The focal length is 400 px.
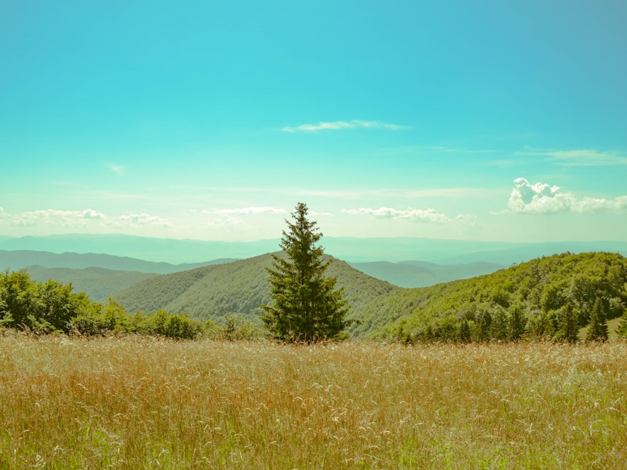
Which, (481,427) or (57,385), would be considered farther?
(57,385)

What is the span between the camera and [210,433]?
4.10 meters

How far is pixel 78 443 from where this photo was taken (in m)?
3.97

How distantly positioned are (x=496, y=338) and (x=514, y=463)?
33.5 ft

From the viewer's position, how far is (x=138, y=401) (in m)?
4.85

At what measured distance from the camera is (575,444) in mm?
3898

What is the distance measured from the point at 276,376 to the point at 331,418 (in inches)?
84.9

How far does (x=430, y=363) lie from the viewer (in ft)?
23.1

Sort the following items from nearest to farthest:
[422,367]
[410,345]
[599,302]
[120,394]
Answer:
[120,394] < [422,367] < [410,345] < [599,302]

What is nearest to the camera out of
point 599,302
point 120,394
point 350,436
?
point 350,436

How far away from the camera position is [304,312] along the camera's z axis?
3094 centimetres

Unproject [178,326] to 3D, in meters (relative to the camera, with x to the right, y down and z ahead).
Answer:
(-26.17, 17.90, 75.51)

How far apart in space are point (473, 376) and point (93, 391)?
18.0 feet

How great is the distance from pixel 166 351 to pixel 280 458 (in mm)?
5431

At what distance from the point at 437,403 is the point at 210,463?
3.05m

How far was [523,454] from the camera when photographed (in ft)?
12.5

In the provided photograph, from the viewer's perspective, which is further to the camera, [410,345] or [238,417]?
[410,345]

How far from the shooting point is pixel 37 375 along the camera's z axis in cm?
573

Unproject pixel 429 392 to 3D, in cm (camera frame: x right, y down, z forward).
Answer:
(161, 221, 562)

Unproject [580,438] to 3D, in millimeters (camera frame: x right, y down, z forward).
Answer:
(2690, 2061, 4110)

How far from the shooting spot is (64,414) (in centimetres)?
455

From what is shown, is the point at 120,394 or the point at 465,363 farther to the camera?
the point at 465,363

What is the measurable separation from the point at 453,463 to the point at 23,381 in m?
5.58
